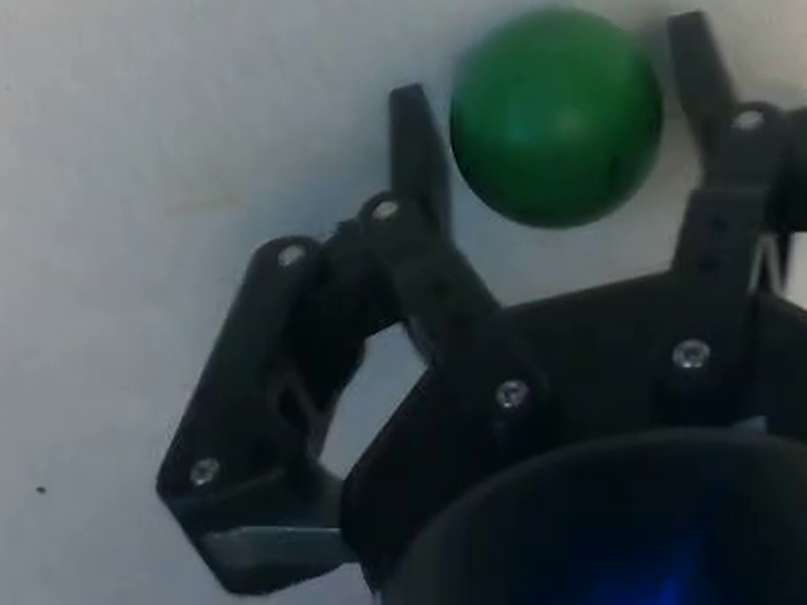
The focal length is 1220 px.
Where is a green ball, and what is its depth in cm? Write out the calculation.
Position in the image: (553, 119)
Endpoints: (556, 9), (556, 228)
Size in pixels = 228 − 9 = 219 px
Physical size ≈ 4.4 cm
Depth = focal length × physical size / size in pixels = 1220 × 4.4 / 219 = 24.5 cm
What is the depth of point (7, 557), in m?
0.372
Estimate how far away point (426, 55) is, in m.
0.267
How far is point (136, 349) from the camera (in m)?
0.321
